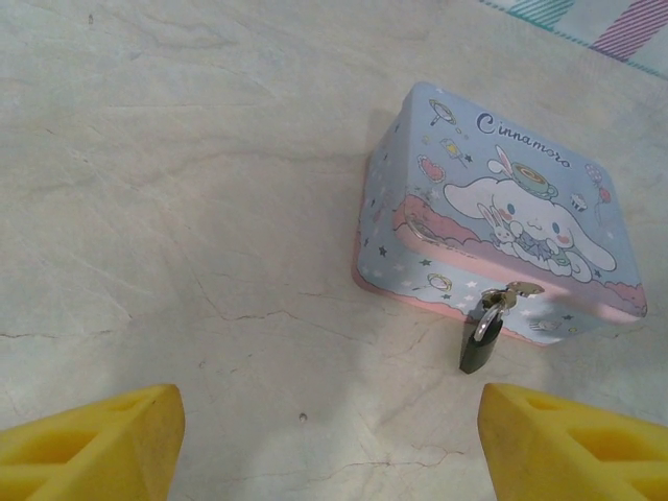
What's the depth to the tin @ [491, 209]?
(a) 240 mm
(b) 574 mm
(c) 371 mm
(a) 240 mm
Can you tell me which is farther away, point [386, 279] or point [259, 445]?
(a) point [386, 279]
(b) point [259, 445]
(a) point [386, 279]
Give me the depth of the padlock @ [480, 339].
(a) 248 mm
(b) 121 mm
(a) 248 mm
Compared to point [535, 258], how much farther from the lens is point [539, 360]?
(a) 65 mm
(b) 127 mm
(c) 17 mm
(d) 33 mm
(a) 65 mm
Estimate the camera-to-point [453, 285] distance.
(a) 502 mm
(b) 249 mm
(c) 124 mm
(b) 249 mm
